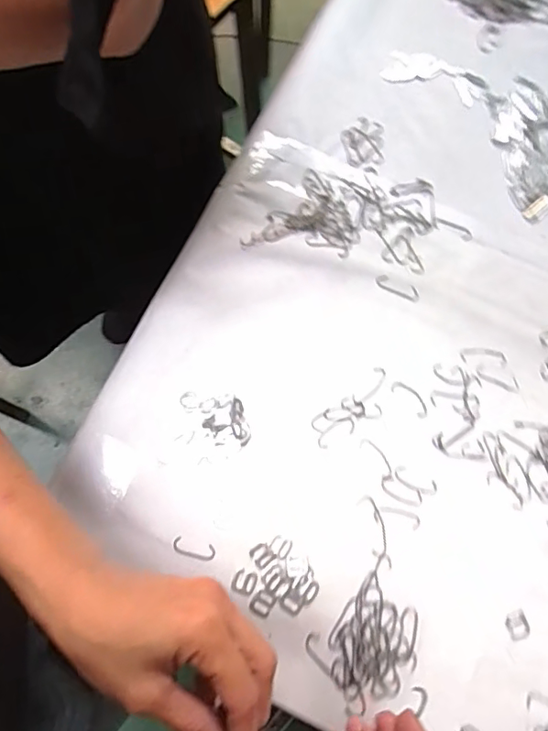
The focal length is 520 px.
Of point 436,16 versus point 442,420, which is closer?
point 442,420

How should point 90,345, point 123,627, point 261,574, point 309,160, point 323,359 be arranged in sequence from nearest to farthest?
point 123,627 → point 261,574 → point 323,359 → point 309,160 → point 90,345

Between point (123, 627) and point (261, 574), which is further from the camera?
point (261, 574)

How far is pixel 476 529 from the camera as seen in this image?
1.445 ft

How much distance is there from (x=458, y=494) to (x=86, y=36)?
41.9cm

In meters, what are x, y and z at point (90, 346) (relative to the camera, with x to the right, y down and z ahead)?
(-0.439, -0.045, 1.246)

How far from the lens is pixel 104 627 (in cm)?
24.4

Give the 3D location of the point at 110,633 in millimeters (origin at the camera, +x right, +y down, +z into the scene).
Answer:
(-76, 125, 244)

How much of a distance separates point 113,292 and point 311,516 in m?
0.566

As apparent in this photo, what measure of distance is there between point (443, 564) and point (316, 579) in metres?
0.106

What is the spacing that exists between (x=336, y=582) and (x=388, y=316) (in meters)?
0.240

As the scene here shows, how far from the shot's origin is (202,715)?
25.5cm

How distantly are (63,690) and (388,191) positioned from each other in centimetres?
54.2

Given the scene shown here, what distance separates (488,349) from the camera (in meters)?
0.488

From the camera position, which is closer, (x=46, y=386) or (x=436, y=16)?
(x=436, y=16)

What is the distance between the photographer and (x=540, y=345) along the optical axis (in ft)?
1.609

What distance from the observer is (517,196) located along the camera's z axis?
53.6 cm

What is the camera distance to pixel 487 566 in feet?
1.420

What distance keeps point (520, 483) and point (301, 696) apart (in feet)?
0.826

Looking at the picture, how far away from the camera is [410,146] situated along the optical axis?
1.802ft

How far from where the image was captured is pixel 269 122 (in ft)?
1.811

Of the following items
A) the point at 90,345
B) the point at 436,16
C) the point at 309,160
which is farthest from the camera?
the point at 90,345

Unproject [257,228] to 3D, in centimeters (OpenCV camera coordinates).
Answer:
(-1.7, -13.4, 50.9)
